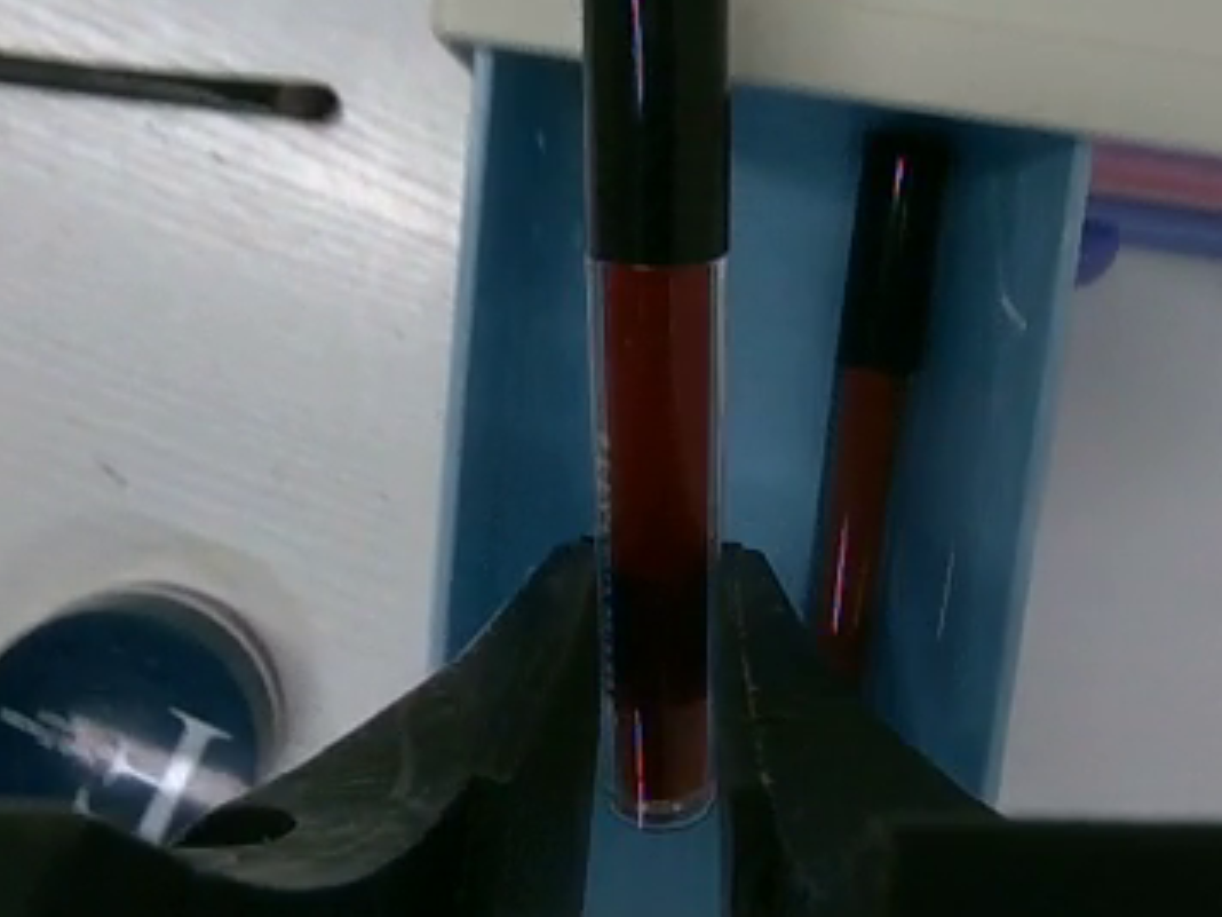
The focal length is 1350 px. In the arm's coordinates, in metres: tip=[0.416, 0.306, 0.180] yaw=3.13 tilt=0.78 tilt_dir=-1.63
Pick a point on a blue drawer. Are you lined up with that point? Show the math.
Blue drawer: pixel (980, 406)
Going straight down, the gripper lands at: (657, 579)
Gap right in the picture ≈ 0.045 m
Gap up in the picture ≈ 0.016 m
Picture right, in the arm's axes = (cos(yaw), sin(yaw)) = (cos(3.13), sin(3.13)) = (-1.000, 0.012)
Picture up, in the arm's axes = (-sin(yaw), cos(yaw)) = (-0.012, -1.000)
Move = gap right × picture right + gap up × picture up = 0.045 × (-1.000, 0.012) + 0.016 × (-0.012, -1.000) = (-0.045, -0.015) m
Goal = tip + move = (0.416, 0.306) + (-0.045, -0.015) = (0.371, 0.291) m
Length of the move = √((-0.045)² + (-0.015)²) = 0.047 m
Lined up (within 0.02 m)? 0.047 ≥ 0.02, so no
